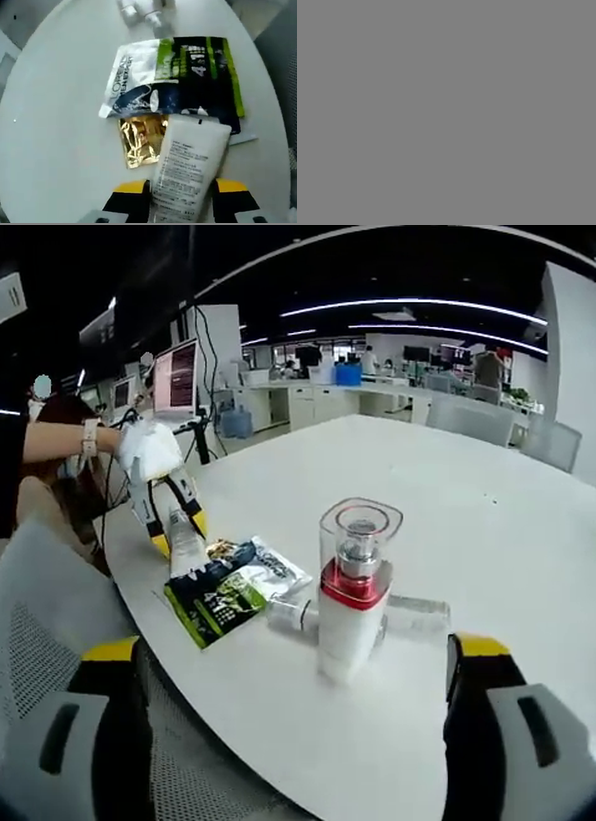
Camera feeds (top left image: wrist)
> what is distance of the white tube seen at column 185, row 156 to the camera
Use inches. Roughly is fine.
4in
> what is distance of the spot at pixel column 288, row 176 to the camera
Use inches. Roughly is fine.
3in
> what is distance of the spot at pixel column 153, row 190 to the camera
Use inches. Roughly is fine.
4in
